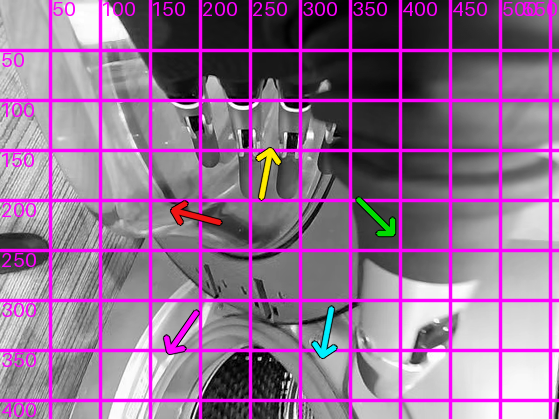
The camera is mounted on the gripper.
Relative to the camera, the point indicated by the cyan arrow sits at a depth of 0.252 m.
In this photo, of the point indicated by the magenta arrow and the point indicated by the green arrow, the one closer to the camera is the point indicated by the green arrow.
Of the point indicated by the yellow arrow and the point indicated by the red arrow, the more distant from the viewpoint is the point indicated by the red arrow.
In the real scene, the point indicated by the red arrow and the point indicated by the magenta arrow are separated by 0.297 m, point to point.
